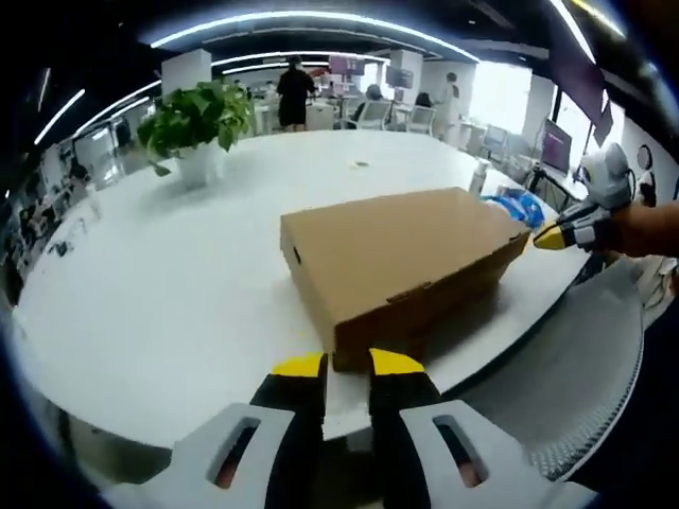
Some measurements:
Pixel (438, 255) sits 19.8 cm from the camera.
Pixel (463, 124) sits 361.5 cm from the camera.
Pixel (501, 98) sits 311.7 cm from the camera.
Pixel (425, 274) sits 17.8 cm from the camera.
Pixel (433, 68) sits 408.9 cm from the camera.
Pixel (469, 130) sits 385.4 cm from the camera.
